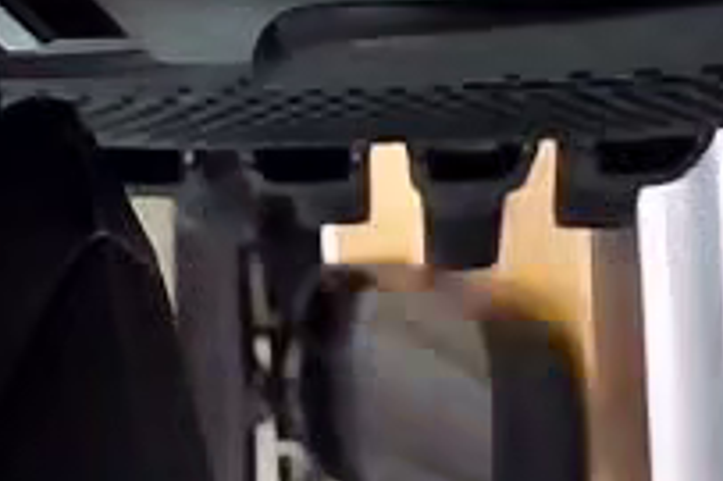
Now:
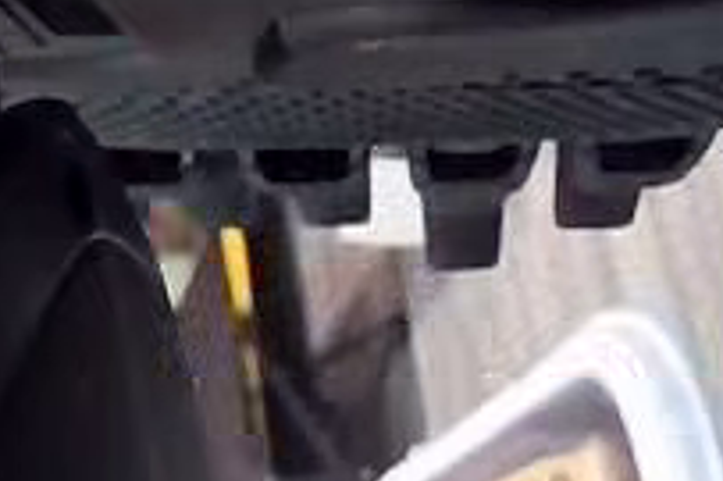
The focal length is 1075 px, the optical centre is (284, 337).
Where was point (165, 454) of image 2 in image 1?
on the gripper
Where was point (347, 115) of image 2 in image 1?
on the gripper
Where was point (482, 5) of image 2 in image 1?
on the gripper
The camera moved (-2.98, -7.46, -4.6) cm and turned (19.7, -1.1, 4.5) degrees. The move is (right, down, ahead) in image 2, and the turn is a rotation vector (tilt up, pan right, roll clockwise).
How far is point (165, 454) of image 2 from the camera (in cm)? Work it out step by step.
In image 1: it moves with the camera, so can't triangulate
Depth by eye ≈ 6.8 cm
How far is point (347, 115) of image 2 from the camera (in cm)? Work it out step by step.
In image 1: it moves with the camera, so can't triangulate
Depth by eye ≈ 8.7 cm
